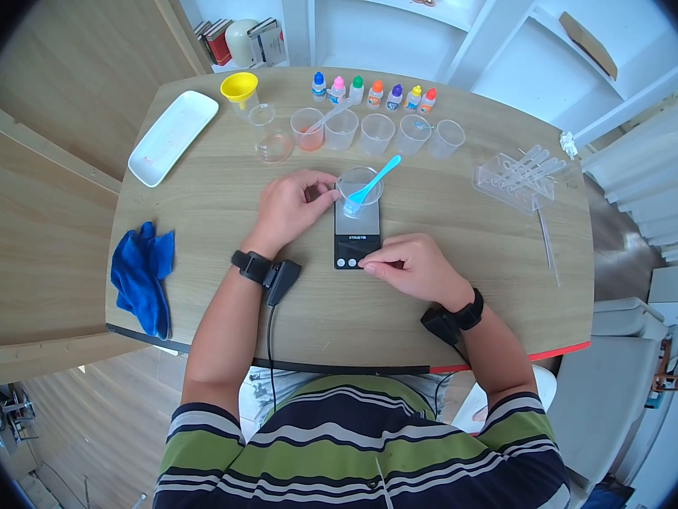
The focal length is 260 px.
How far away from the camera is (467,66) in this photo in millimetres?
815

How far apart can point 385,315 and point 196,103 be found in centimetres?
55.5

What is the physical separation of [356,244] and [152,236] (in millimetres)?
368

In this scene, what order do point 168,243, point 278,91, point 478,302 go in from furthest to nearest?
point 278,91 > point 168,243 > point 478,302

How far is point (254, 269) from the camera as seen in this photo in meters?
0.342

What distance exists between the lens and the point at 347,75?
48.4 centimetres

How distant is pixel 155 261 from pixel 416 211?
0.464 m

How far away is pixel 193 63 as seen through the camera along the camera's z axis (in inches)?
26.14

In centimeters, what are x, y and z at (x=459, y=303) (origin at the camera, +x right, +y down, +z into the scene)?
(16.6, 6.8, 33.1)

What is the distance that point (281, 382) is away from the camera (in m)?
0.494

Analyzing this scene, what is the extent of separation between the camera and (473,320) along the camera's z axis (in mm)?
329

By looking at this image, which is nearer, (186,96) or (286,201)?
(286,201)

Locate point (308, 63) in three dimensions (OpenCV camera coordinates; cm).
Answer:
(-15.8, -95.5, 104.5)

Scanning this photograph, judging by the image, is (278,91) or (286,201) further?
(278,91)

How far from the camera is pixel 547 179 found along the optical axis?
345 mm

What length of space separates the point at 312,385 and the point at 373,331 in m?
0.189

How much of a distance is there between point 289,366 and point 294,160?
1.124ft

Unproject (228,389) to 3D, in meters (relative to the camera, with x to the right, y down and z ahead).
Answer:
(-0.158, 0.190, 0.311)

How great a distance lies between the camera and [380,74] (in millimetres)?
480

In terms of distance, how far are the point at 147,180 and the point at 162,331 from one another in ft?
0.933

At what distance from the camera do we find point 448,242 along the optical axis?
1.372 feet

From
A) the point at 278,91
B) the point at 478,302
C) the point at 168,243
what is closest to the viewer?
the point at 478,302

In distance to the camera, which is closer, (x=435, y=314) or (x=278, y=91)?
(x=435, y=314)
